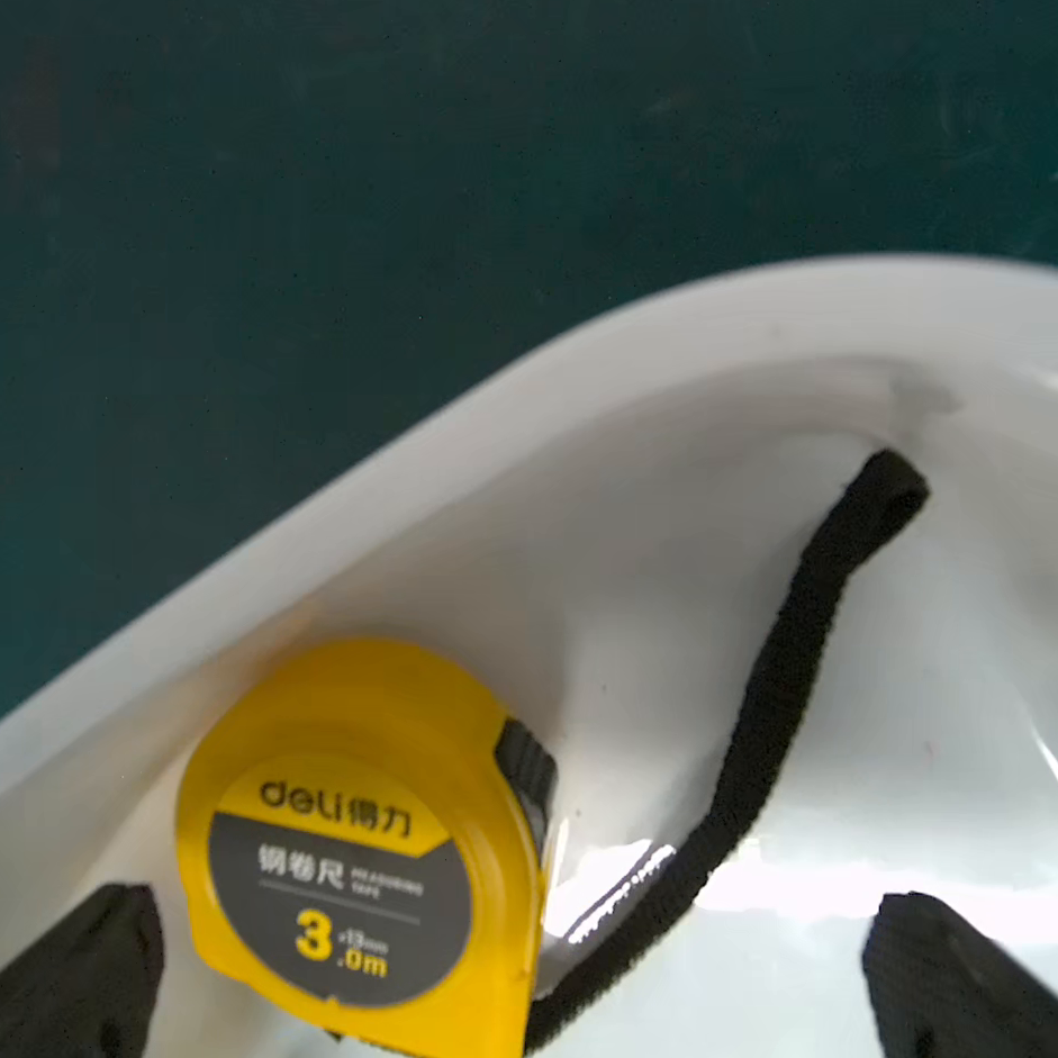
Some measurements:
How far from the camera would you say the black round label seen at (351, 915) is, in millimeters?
106 mm

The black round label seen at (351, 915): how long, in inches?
1.5 in

